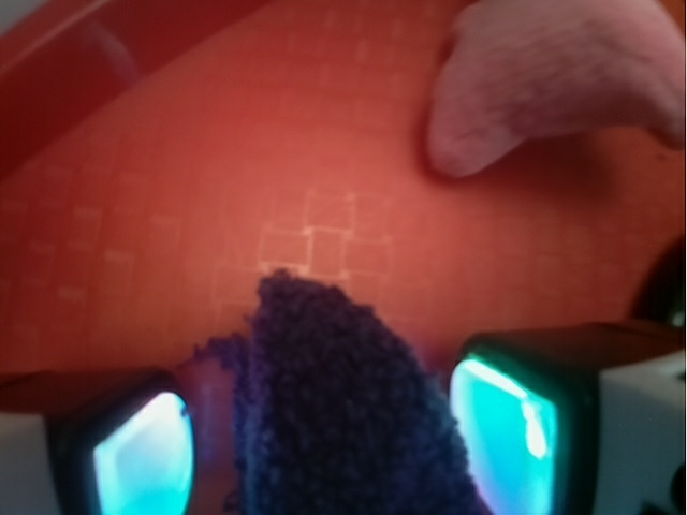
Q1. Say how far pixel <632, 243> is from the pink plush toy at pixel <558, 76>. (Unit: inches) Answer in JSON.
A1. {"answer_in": 2.3}

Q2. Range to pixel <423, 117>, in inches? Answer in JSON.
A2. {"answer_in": 3.2}

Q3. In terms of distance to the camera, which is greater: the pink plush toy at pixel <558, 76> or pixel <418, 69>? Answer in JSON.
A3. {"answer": "pixel <418, 69>"}

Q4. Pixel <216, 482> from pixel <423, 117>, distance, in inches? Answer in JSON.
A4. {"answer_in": 3.5}

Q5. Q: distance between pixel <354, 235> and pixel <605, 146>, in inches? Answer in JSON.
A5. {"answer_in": 2.8}

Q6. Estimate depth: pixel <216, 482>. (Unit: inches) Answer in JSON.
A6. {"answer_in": 2.6}

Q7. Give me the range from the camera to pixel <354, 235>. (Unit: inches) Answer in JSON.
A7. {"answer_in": 3.0}

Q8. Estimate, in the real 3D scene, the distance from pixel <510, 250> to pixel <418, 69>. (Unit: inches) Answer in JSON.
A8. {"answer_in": 1.9}

